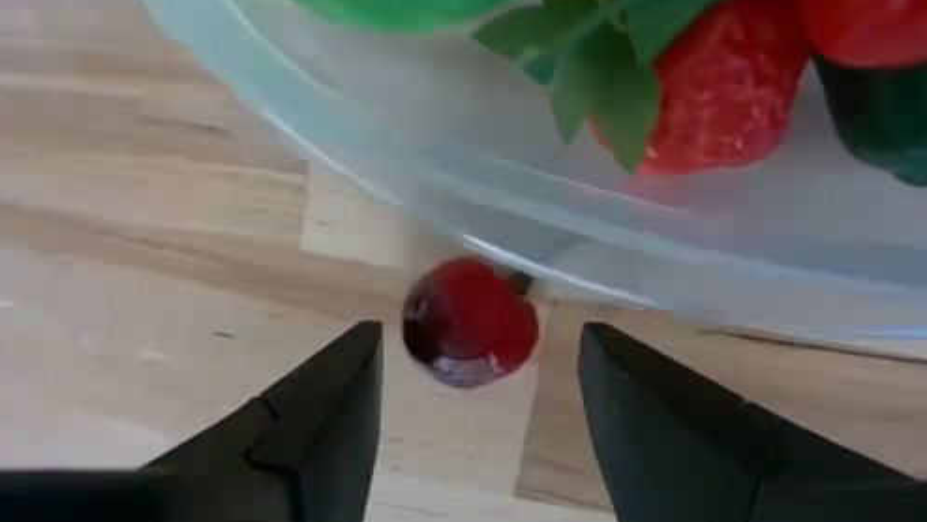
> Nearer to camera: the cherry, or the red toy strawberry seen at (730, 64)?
The red toy strawberry.
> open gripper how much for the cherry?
2.3 centimetres.
